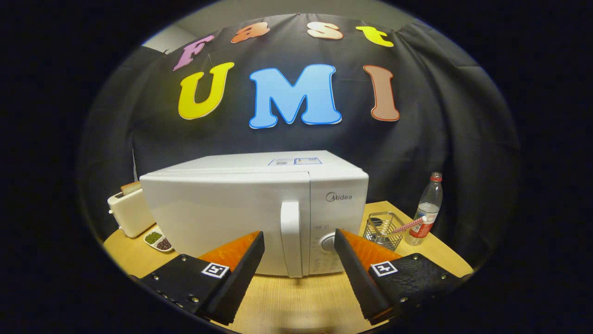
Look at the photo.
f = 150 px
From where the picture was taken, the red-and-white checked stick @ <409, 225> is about 8.7 inches away.
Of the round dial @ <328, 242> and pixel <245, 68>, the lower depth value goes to the round dial @ <328, 242>.
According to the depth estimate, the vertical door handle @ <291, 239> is 6.0 inches from the camera.
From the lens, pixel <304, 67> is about 17.9 inches away.
